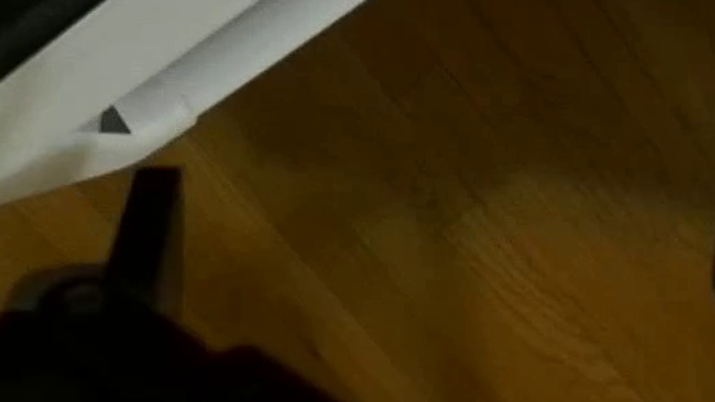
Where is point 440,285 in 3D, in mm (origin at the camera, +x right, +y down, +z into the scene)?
(84, 87, 1077)

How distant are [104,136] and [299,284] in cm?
74.5

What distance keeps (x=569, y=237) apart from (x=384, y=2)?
1.069ft

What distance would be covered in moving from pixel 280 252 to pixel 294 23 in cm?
71.8

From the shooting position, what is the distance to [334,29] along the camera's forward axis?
3.167ft

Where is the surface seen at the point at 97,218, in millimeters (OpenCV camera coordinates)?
(-262, 18, 995)

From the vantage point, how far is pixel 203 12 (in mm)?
268

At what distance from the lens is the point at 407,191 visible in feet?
3.398

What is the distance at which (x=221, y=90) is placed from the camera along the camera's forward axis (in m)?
0.321

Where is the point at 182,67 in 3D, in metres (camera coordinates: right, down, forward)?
(-0.057, -0.043, 0.317)

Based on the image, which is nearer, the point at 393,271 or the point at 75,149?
the point at 75,149

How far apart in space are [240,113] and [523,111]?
0.288 metres

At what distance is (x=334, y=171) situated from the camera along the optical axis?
101.2 centimetres

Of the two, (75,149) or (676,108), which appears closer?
(75,149)

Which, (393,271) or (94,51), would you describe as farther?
(393,271)

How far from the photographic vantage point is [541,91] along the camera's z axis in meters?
1.032

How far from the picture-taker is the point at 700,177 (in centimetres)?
109.9

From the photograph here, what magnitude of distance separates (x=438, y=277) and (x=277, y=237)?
0.177 meters

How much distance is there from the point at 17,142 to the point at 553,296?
2.943 feet

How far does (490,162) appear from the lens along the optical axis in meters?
1.044

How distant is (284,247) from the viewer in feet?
3.372
